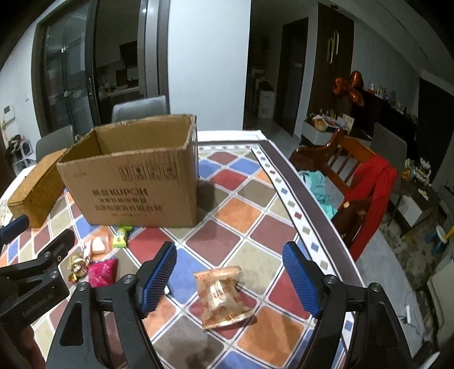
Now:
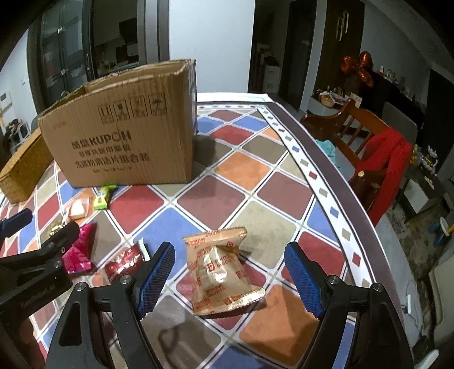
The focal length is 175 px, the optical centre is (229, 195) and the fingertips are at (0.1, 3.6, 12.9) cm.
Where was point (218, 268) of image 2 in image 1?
[221, 295]
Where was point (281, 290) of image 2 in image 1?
[268, 310]
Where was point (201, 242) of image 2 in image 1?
[207, 276]
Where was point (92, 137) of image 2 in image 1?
[112, 189]
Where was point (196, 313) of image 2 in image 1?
[205, 327]
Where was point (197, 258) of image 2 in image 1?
[205, 288]
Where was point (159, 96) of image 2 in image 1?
[171, 166]
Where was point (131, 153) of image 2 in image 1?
[147, 204]
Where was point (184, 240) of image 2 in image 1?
[194, 274]
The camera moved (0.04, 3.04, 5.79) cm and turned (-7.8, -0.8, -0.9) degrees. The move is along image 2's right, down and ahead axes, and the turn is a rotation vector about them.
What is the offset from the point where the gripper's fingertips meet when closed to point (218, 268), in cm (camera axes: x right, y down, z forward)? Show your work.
In image 1: (221, 295)
Lens distortion: too large to triangulate
Depth by eye ≈ 13.1 cm
Right of the camera ≈ -0.9 cm
Down from the camera ≈ 5.8 cm
Offset = (right, down, depth) - fingertips = (-0.9, 5.8, 13.1) - (0.1, 3.6, 12.9) = (-1.0, 2.2, 0.2) cm
Is that point where the fingertips would close? no
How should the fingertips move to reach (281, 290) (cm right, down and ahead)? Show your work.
In image 1: (268, 310)
Lens distortion: too large to triangulate
Depth by eye ≈ 15.0 cm
Right of the camera ≈ 5.1 cm
Down from the camera ≈ 9.4 cm
Offset = (right, down, depth) - fingertips = (5.1, 9.4, 15.0) - (0.1, 3.6, 12.9) = (5.0, 5.8, 2.1) cm
Is that point where the fingertips would close? no
